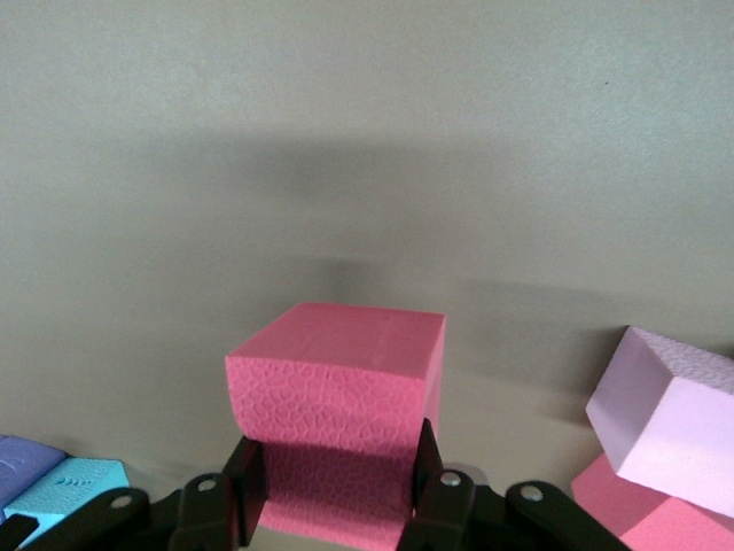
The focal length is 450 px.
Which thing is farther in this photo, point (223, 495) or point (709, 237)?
point (709, 237)

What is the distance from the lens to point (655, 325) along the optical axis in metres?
0.25

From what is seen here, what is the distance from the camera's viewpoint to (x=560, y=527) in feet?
0.31

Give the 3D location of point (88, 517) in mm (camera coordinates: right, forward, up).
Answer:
(-64, 100, -55)

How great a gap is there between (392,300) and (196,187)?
148mm

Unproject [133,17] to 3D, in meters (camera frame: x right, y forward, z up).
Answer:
(-0.143, 0.266, 0.157)

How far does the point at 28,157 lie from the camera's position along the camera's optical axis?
31.3 cm

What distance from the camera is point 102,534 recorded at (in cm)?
9.4

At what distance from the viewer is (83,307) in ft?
1.12

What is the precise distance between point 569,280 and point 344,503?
7.35 inches

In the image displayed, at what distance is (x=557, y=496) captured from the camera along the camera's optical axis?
10.5cm

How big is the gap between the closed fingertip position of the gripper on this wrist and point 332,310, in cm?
4.8

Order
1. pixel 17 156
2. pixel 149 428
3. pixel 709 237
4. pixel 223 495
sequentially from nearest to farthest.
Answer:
pixel 223 495, pixel 709 237, pixel 17 156, pixel 149 428

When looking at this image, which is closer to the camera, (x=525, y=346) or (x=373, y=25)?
(x=373, y=25)

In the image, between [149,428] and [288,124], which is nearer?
[288,124]

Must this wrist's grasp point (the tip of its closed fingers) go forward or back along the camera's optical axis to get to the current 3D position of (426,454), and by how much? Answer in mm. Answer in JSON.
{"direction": "back", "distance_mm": 34}

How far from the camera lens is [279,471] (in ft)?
0.44

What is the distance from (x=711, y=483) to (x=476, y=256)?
159 millimetres

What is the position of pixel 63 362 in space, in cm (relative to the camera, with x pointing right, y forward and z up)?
(-25.2, 36.2, -7.0)

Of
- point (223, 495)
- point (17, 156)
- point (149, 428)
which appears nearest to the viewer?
point (223, 495)

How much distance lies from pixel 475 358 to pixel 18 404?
395mm

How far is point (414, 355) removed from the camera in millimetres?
131

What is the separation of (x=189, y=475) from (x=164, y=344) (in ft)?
0.40

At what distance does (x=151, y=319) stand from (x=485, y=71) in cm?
28.2

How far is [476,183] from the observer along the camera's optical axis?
0.25m

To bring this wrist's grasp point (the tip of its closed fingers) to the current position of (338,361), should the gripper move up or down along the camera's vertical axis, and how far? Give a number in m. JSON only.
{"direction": "up", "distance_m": 0.036}

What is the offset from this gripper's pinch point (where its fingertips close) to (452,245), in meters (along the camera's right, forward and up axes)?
(0.060, 0.101, 0.079)
